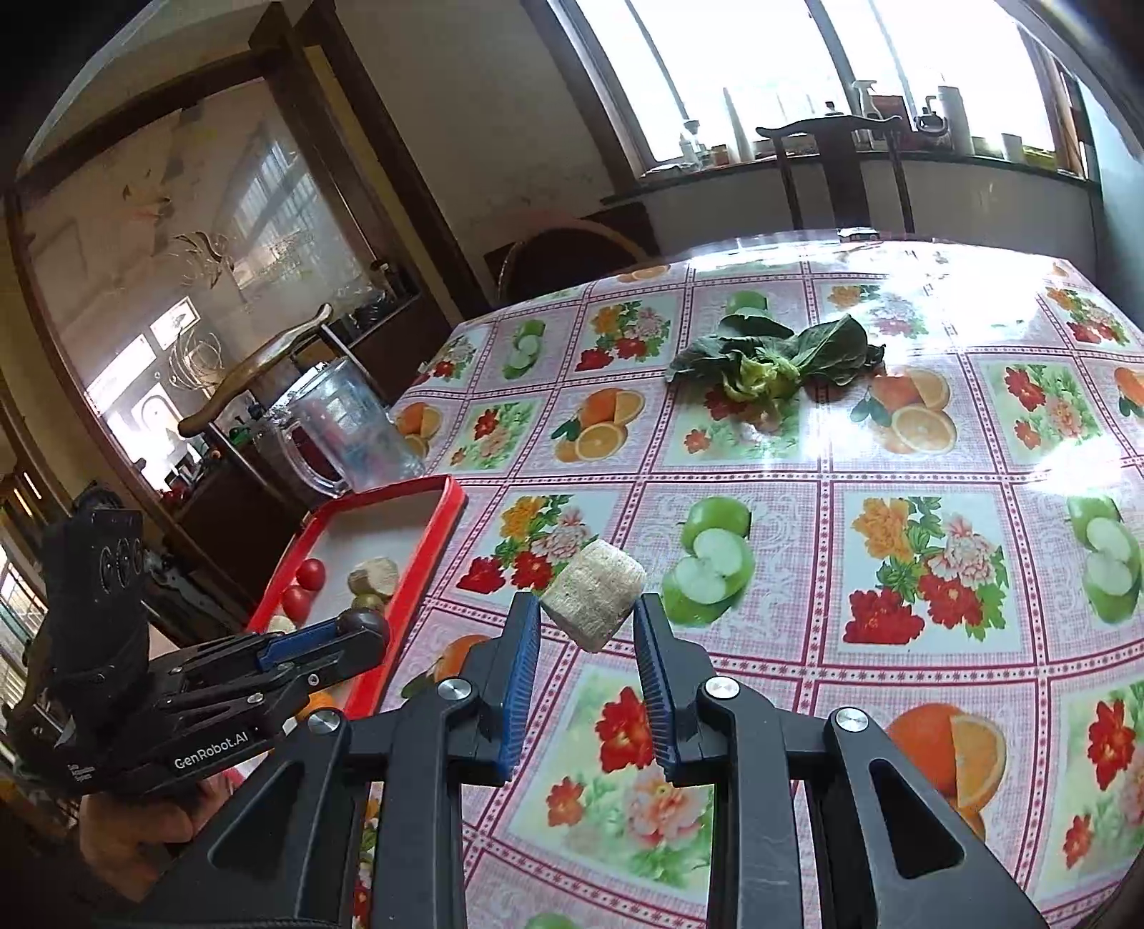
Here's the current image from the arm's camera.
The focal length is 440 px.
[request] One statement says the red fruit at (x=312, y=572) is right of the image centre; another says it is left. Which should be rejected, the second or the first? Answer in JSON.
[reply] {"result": "the first"}
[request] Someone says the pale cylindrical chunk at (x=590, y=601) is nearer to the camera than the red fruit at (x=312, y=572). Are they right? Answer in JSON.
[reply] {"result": "yes"}
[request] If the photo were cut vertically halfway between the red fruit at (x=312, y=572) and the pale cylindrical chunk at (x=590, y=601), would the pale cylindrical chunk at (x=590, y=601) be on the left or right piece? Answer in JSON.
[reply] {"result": "right"}
